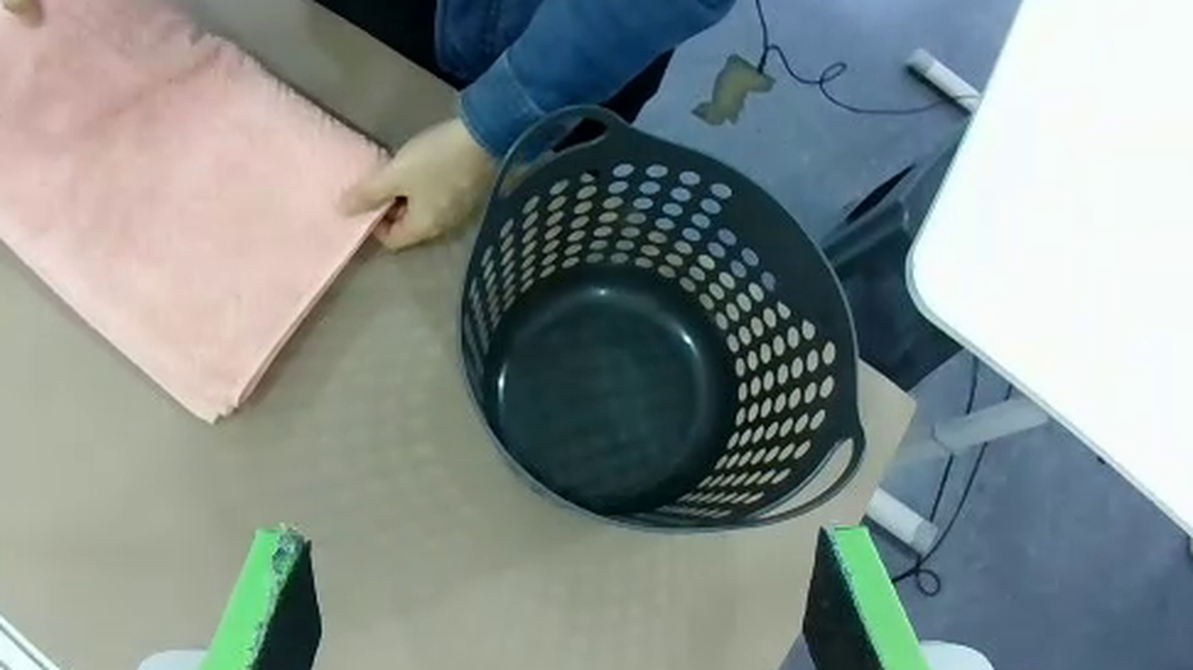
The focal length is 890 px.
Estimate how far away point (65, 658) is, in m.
0.609
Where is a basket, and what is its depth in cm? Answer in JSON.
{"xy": [659, 347], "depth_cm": 72.8}
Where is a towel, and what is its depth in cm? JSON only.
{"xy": [128, 150], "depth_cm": 69.2}
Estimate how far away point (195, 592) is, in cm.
63.8
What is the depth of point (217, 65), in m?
0.714
